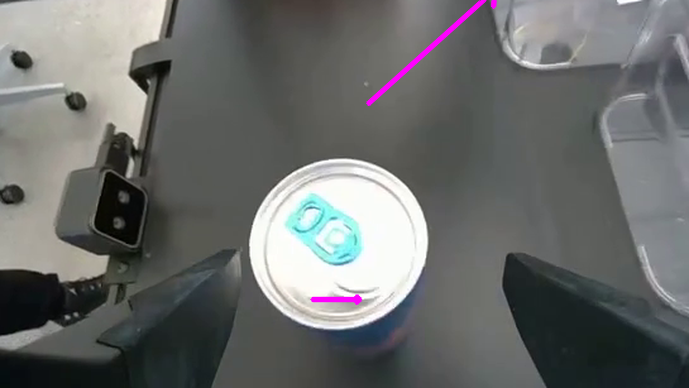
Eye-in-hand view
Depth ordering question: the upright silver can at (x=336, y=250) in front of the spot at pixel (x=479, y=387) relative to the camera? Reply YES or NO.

YES

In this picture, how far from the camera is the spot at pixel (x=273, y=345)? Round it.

24 cm

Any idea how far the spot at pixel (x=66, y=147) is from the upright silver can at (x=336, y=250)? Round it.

163 cm

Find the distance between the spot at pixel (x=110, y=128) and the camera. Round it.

28 cm

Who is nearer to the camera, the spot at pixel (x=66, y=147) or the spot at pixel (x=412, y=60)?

the spot at pixel (x=412, y=60)

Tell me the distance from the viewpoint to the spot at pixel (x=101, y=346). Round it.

6 cm

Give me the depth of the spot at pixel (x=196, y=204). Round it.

28 cm

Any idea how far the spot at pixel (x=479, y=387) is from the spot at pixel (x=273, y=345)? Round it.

12 cm

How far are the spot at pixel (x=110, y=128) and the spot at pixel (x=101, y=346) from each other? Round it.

27 cm

